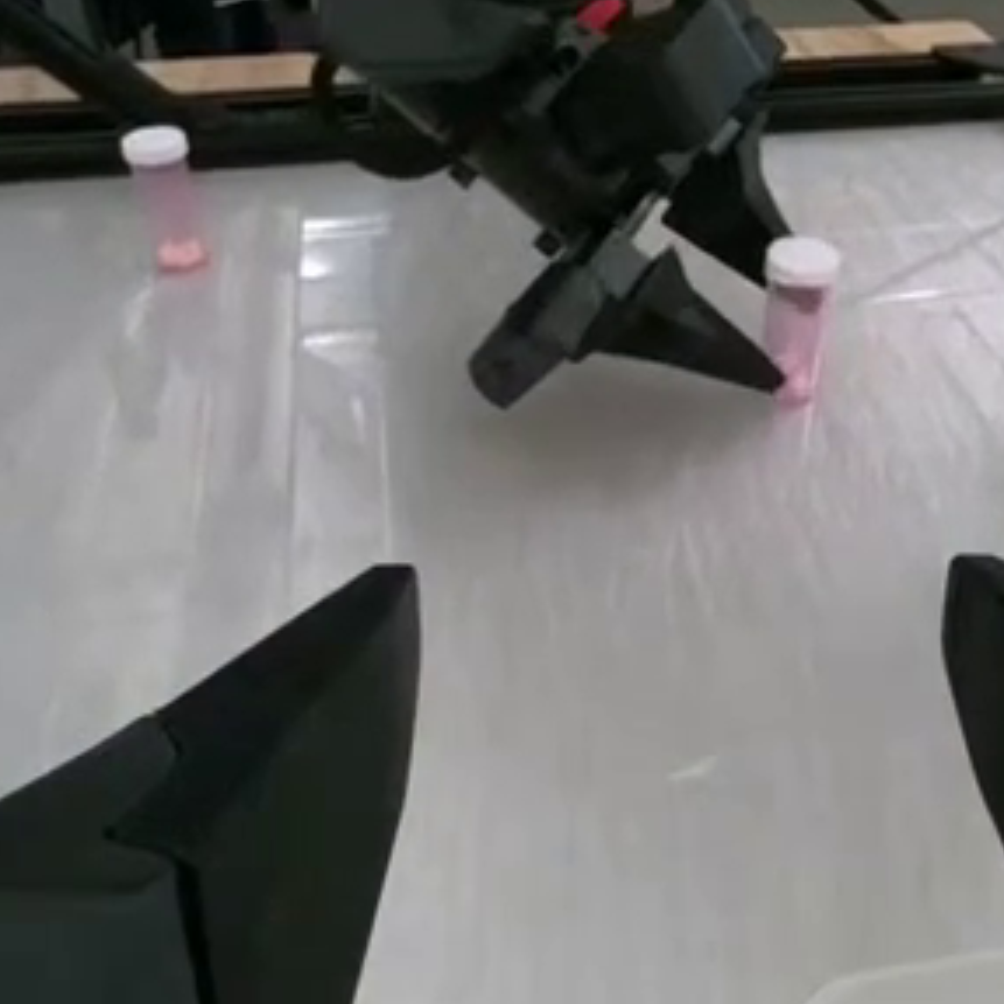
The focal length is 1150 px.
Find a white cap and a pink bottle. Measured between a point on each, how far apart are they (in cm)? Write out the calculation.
White cap: at (802, 260), depth ≈ 41.6 cm
Pink bottle: at (159, 148), depth ≈ 49.6 cm
Gap across the image ≈ 27.2 cm
Depth gap = 49.6 − 41.6 = 8.0 cm
Straight-line distance = √(gap across the image² + depth gap²) = √(27.2² + 8.0²) = 28.4 cm
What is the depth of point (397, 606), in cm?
9.6
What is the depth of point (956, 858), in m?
0.289
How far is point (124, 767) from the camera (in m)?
0.067
